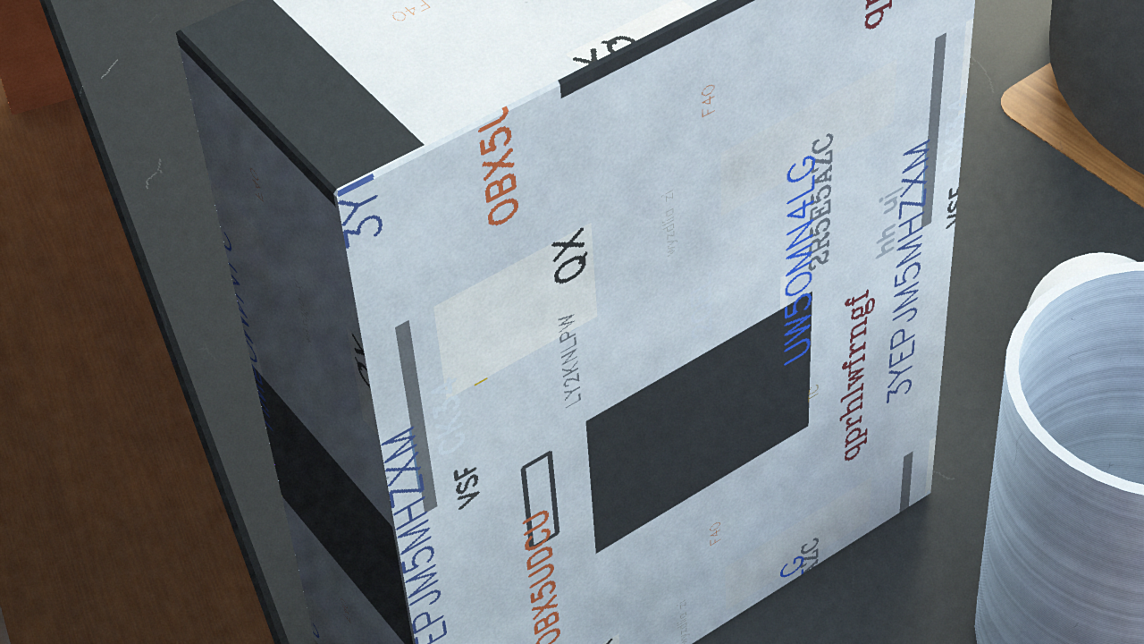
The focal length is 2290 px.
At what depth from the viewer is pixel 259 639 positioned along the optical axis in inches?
58.80

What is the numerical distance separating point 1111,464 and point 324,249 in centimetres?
25.6

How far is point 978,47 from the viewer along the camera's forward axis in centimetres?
78.0

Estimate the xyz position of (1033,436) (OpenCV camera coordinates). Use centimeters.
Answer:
(10.6, 2.6, 52.6)

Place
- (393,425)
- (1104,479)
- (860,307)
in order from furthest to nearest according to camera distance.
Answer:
1. (860,307)
2. (1104,479)
3. (393,425)

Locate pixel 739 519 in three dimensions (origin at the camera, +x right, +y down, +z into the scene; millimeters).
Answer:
(43, 51, 590)

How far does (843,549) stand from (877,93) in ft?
0.54

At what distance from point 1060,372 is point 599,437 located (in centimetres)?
12.8

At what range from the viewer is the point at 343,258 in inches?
17.58

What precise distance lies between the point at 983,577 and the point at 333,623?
16.9cm

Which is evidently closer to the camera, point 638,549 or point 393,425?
point 393,425

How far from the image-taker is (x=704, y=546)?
1.929 ft

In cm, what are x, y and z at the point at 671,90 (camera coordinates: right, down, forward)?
(2.1, -4.8, 47.3)

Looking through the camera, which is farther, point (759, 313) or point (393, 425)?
point (759, 313)

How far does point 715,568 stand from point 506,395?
12.0cm

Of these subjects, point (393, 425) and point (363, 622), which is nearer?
point (393, 425)

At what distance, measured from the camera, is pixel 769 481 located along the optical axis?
0.59 metres

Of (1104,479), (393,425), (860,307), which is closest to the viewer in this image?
(393,425)

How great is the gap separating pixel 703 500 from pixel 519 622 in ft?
0.19

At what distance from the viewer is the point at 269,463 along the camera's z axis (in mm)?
667

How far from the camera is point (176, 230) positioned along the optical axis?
0.74 meters

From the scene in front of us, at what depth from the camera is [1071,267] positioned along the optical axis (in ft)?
2.13

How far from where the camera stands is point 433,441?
0.49m
